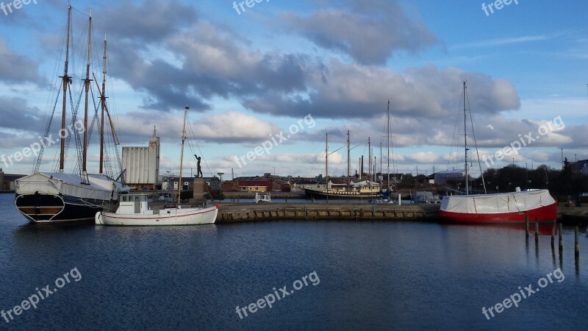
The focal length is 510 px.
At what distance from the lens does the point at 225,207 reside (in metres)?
53.2

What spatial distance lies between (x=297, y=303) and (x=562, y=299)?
37.6 ft

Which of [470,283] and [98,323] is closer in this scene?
[98,323]

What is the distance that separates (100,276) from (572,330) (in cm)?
2097

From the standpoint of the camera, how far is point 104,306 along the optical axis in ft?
67.3

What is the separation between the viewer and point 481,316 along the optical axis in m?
19.5

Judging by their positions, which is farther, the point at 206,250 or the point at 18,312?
the point at 206,250

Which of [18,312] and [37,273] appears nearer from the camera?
[18,312]

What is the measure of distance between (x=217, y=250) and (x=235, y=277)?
8.66 metres

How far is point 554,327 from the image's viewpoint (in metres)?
18.2

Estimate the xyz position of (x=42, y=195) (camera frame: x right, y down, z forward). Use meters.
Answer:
(-23.10, 2.74, 47.22)

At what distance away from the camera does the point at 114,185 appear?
5919 cm

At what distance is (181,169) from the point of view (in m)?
52.7

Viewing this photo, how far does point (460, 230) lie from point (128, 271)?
31.0 meters

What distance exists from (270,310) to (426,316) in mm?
6057

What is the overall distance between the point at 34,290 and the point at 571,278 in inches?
1016

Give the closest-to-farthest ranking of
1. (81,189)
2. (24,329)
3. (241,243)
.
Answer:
(24,329) → (241,243) → (81,189)

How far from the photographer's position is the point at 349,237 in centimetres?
4191

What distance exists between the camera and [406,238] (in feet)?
137

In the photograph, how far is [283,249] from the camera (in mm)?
35031

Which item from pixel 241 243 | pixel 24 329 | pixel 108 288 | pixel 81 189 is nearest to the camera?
pixel 24 329

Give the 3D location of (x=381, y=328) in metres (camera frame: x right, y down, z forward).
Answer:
(3.07, 5.69, 17.94)

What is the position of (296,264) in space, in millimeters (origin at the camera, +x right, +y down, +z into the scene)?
(148, 5678, 29469)
